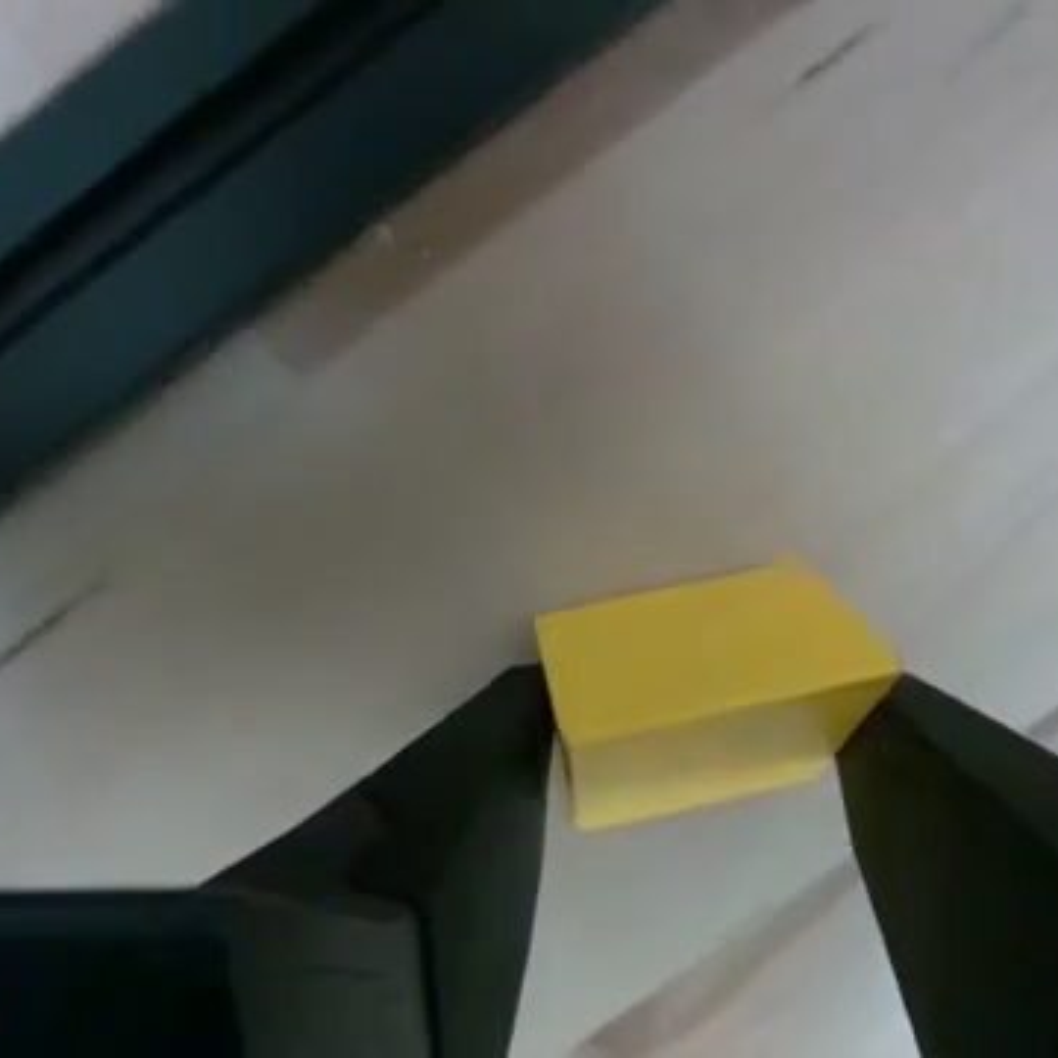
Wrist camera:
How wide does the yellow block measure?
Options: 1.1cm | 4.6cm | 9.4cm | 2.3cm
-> 2.3cm
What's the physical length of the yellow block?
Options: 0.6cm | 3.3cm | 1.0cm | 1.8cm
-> 3.3cm
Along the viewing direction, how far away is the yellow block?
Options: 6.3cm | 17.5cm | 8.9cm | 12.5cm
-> 8.9cm
